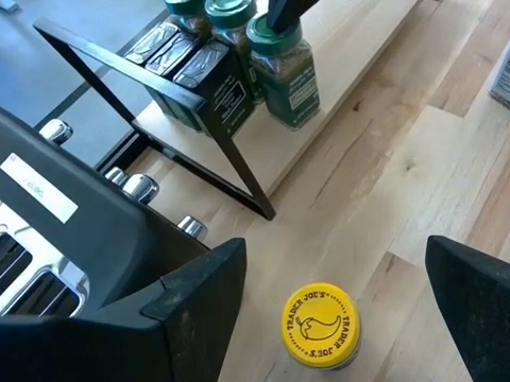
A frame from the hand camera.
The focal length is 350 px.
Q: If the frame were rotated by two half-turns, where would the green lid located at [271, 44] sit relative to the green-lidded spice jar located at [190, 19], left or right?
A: Right
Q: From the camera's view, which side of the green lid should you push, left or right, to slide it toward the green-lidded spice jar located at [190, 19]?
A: Right
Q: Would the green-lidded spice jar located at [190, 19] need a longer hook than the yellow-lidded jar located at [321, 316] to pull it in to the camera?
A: Yes
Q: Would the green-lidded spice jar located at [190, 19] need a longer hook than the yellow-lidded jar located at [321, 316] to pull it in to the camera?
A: Yes
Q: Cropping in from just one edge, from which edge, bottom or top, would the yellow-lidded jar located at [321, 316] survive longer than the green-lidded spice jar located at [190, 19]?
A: Top
